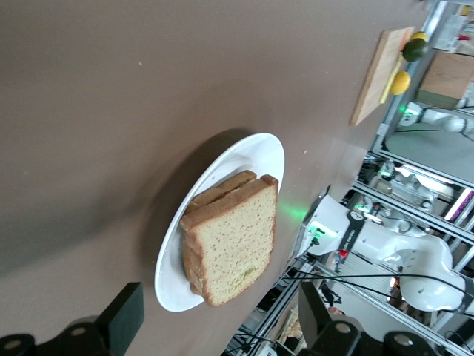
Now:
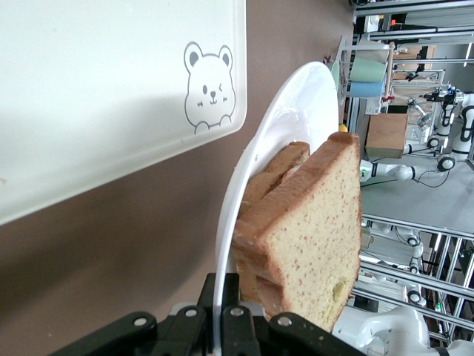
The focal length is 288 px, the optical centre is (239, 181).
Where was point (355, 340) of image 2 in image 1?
[376, 254]
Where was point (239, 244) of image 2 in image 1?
moved
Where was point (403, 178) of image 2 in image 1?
[448, 129]
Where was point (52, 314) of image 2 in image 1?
[144, 37]
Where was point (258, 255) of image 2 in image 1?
moved
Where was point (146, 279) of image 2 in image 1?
[228, 75]
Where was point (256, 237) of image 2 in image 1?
moved
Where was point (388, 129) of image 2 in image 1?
[448, 73]
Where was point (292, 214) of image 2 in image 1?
moved
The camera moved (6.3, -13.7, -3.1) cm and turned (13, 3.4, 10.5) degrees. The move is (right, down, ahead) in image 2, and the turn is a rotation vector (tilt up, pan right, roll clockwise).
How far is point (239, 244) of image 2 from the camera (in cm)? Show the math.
Same point in image 1: it moved, so can't triangulate
Estimated depth ≈ 14.0 cm
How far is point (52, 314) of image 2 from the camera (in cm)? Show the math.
Same point in image 1: (144, 37)
Lens distortion: small
Without the rotation = (144, 37) rotated by (-13, -3.4, -10.5) degrees = (115, 128)
Shift in y = 128 − 314 = -186 px
Pixels from centre = 128 − 181 = -53 px
Depth = (focal length × move down − pixels from centre × move ahead) ÷ shift = (288 × (-13.7) − (-53) × (-3.1)) ÷ (-186) = (-3945.6 − 164.3) ÷ (-186) = -4109.9 ÷ (-186) = 22.1 cm
